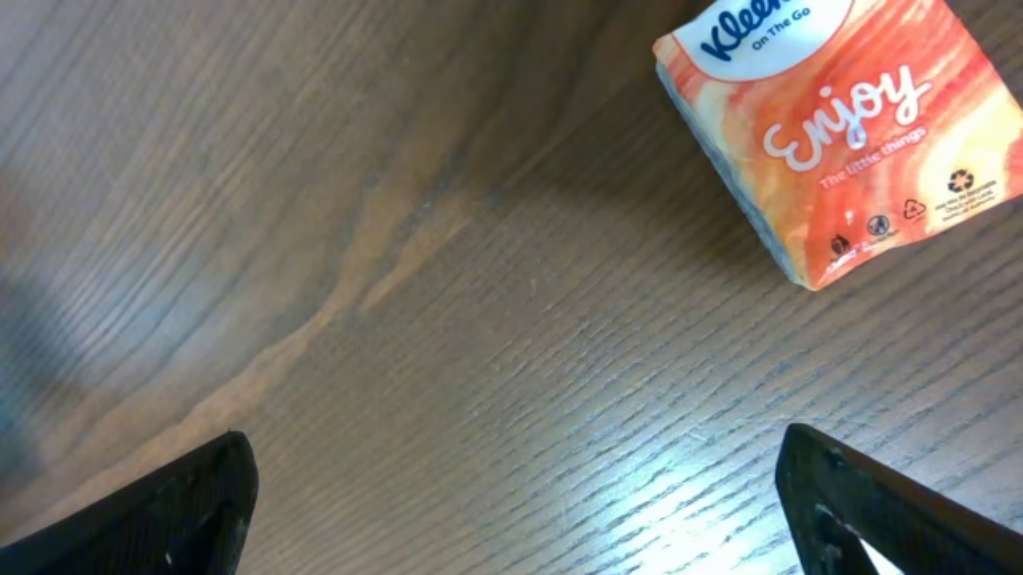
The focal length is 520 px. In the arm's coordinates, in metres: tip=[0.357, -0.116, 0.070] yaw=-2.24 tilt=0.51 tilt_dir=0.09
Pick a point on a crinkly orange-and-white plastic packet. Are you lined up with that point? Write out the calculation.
Crinkly orange-and-white plastic packet: pixel (847, 104)
Where the gripper would land: (597, 375)
Offset right in the picture: about 0.061 m
Offset up in the picture: about 0.073 m
Picture right, in the arm's axes = (cos(yaw), sin(yaw)) = (cos(-2.24), sin(-2.24)) = (-0.620, -0.784)
Picture up, in the arm's axes = (-sin(yaw), cos(yaw)) = (0.784, -0.620)
Move = offset right * picture right + offset up * picture up = 0.061 * (-0.620, -0.784) + 0.073 * (0.784, -0.620) = (0.019, -0.093) m
Target = tip + move = (0.357, -0.116) + (0.019, -0.093) = (0.376, -0.209) m
Length of the move = sqrt(0.019^2 + (-0.093)^2) = 0.095 m
Lined up (within 0.02 m)? 0.095 >= 0.02, so no
